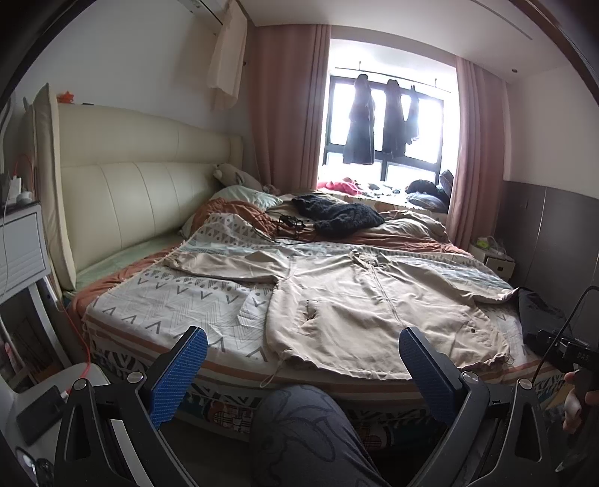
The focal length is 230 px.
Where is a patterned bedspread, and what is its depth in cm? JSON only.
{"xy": [136, 321], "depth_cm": 40.0}
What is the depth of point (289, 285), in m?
0.658
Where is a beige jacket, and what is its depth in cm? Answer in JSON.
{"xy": [337, 311], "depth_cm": 54.0}
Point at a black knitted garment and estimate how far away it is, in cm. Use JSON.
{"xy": [336, 220], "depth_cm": 120.2}
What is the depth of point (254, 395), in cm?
34.0
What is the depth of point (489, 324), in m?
0.476
